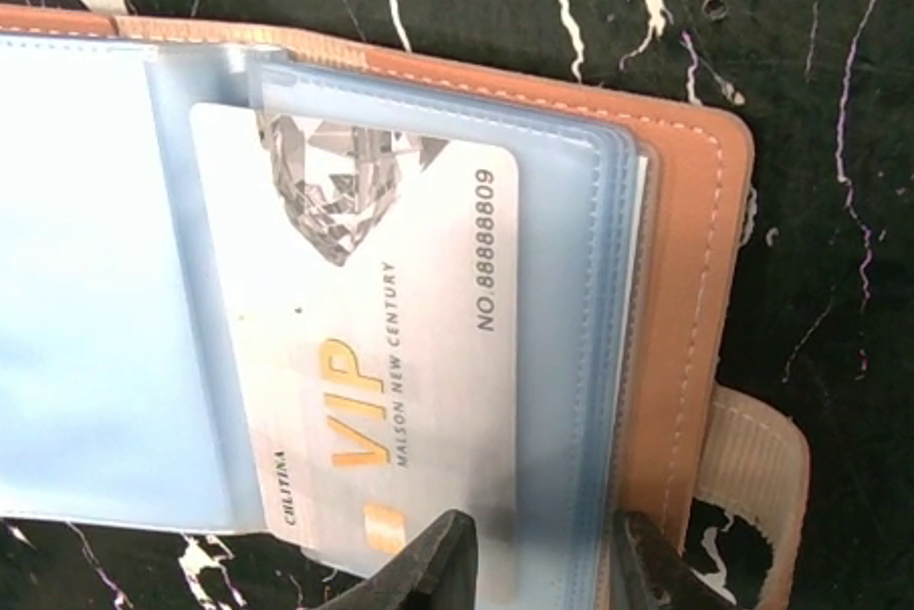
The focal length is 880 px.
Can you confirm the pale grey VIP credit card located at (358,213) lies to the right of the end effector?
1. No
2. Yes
1
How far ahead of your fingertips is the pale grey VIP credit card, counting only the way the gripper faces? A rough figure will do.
3 cm
